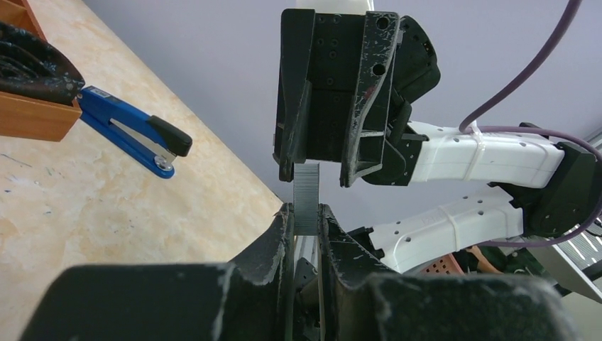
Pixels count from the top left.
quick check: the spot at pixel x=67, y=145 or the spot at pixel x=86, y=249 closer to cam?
spot at pixel x=86, y=249

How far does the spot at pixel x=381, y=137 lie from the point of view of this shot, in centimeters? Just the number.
20.5

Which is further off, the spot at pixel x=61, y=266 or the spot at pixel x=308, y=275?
spot at pixel x=308, y=275

